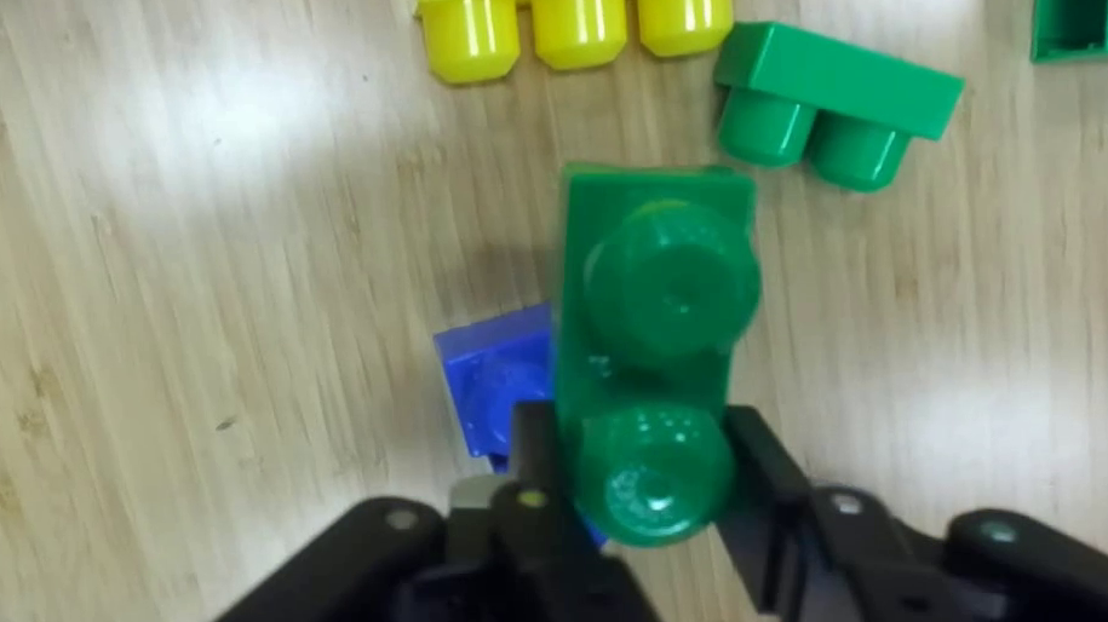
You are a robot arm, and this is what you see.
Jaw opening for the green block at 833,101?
3.8 cm.

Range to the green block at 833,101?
26.0 cm.

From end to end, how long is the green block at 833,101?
6.1 cm.

